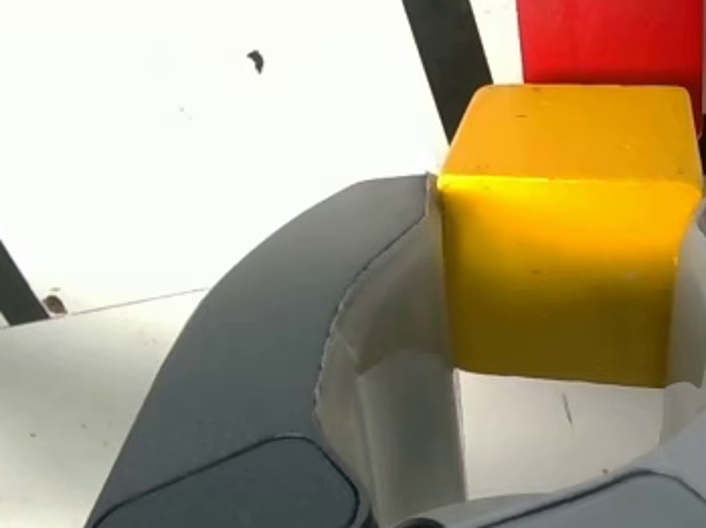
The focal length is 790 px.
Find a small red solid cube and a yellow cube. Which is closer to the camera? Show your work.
Small red solid cube: pixel (609, 13), depth: about 16.8 cm
Yellow cube: pixel (593, 308), depth: about 11.9 cm
Depths: 11.9 < 16.8
Closer: yellow cube
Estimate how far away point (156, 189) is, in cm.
26.1
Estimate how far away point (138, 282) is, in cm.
28.1
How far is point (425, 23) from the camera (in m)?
0.219
